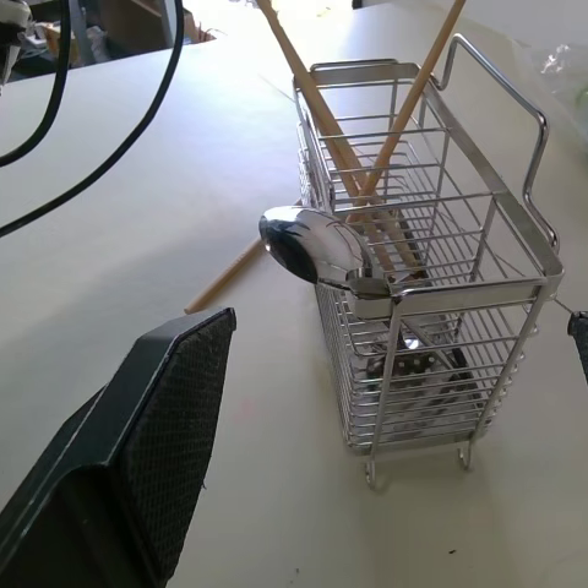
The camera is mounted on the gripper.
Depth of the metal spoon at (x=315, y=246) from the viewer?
17.2 cm.

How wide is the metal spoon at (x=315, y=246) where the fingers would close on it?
2.5 cm.

